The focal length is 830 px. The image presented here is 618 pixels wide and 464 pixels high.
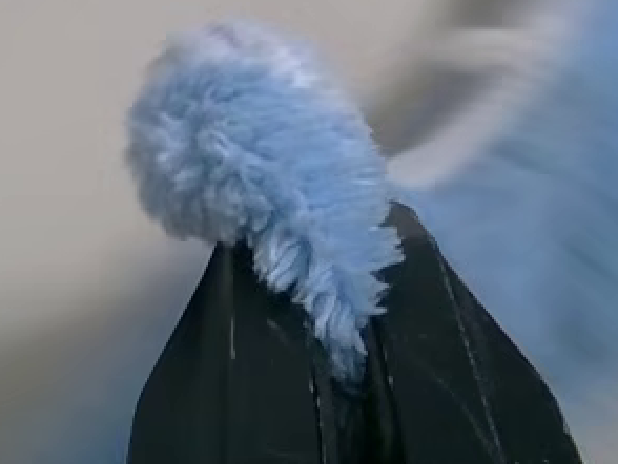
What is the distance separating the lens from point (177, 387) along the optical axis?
0.067 m

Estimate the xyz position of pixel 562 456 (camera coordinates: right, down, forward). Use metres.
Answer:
(0.019, 0.017, 0.066)

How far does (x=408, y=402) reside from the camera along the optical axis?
65 mm

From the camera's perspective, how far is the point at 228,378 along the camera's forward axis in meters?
0.066

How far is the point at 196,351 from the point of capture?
0.070m

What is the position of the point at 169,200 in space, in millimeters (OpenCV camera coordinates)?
(-13, -3, 78)

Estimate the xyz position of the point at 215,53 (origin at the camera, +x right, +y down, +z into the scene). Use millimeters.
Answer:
(-9, -18, 81)

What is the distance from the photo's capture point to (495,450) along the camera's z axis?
6.4cm

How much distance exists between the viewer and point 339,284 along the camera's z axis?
7.2 centimetres

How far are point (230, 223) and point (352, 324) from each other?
1.4cm

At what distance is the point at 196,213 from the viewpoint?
0.253 ft

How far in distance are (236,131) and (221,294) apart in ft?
0.048

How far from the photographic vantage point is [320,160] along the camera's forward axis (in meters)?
0.077

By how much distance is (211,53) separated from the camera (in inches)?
3.19
